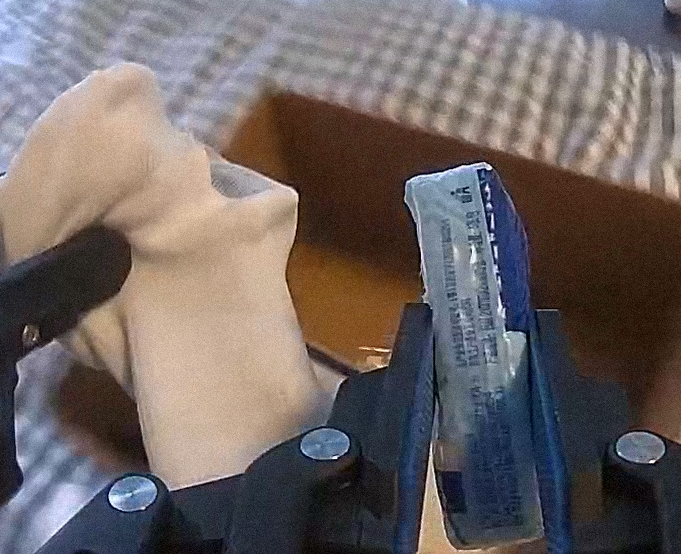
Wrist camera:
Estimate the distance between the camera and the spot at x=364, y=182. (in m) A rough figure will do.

0.30 m

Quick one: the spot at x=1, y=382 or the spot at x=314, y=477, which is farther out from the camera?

The spot at x=1, y=382

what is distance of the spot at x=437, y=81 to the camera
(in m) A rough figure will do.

0.41 m

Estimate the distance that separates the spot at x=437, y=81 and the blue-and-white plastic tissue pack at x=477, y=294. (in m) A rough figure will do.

0.32 m

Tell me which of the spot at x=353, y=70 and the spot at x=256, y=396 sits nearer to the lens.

The spot at x=256, y=396

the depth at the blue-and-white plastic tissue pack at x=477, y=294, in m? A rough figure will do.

0.13 m

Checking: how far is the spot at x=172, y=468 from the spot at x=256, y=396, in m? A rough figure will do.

0.03 m

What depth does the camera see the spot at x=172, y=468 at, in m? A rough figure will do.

0.15 m

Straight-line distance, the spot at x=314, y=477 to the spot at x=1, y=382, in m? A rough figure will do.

0.08 m

